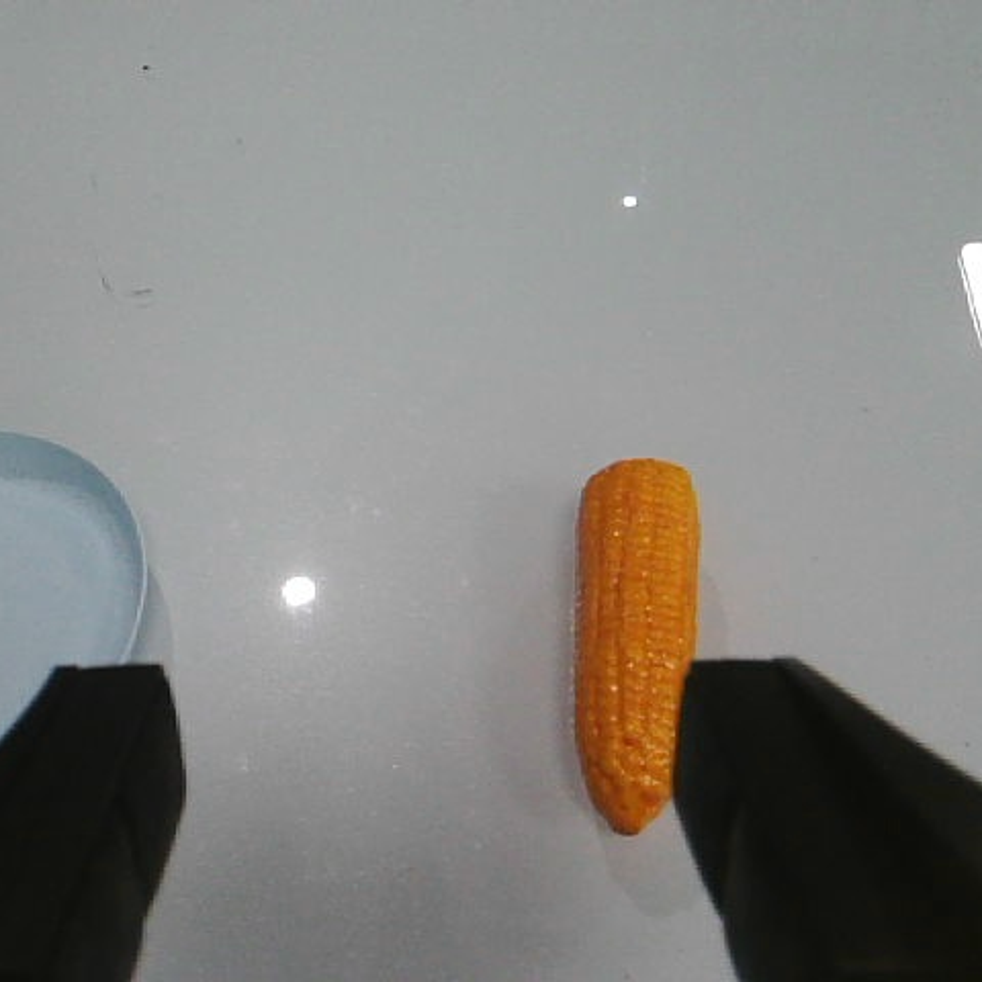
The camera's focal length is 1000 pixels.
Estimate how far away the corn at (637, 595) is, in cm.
35.2
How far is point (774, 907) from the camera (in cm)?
8.4
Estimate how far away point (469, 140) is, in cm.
57.7
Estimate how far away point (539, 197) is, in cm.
54.1
